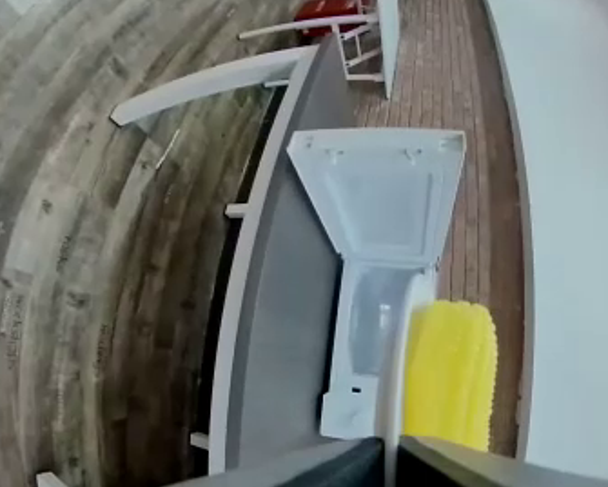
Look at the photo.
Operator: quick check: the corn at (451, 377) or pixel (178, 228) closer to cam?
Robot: the corn at (451, 377)
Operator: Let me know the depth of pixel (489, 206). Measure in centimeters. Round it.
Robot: around 108 cm
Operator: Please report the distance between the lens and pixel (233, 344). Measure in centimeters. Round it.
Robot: around 36 cm
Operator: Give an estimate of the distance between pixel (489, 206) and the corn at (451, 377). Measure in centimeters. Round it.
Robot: around 126 cm
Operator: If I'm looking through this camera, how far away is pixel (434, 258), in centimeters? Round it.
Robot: around 57 cm
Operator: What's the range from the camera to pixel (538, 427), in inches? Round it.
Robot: around 22 in
